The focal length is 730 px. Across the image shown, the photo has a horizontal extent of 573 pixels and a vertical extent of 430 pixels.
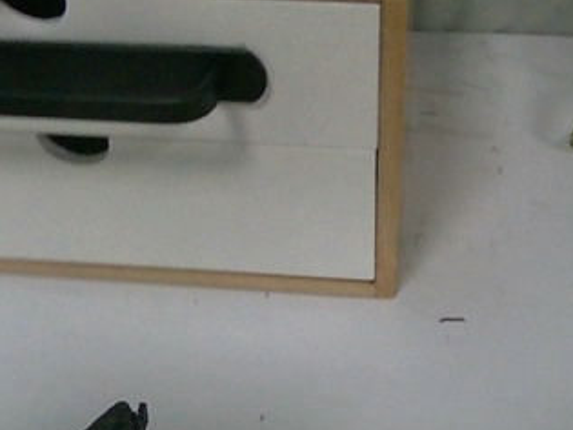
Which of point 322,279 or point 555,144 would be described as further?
point 555,144

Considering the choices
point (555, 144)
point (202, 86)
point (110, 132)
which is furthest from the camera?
point (555, 144)

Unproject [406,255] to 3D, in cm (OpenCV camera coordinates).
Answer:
(8.2, 2.8, 48.6)

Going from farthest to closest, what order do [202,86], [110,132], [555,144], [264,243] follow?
[555,144] → [264,243] → [110,132] → [202,86]

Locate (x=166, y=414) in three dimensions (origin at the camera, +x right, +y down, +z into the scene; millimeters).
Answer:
(-67, 112, 409)

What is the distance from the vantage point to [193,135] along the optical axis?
385 millimetres

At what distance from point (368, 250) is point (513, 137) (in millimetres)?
213

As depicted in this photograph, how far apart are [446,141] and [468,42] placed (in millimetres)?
156

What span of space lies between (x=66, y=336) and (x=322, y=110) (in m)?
0.220

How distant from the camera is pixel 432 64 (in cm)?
65.9

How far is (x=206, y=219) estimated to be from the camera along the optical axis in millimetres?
430

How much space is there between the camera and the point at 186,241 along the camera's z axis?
0.445 m

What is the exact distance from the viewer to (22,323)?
0.466 m

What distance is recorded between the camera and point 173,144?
15.43 inches

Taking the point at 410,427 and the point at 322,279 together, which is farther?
the point at 322,279

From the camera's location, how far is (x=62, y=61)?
0.352 meters

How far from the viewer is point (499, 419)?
0.390m

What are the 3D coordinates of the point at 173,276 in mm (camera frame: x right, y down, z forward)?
(-71, 39, 472)

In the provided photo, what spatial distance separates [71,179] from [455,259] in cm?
24.7

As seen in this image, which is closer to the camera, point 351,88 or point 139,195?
point 351,88

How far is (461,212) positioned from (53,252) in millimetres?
278

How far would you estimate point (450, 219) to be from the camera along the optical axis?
509mm

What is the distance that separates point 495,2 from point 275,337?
1.330 feet
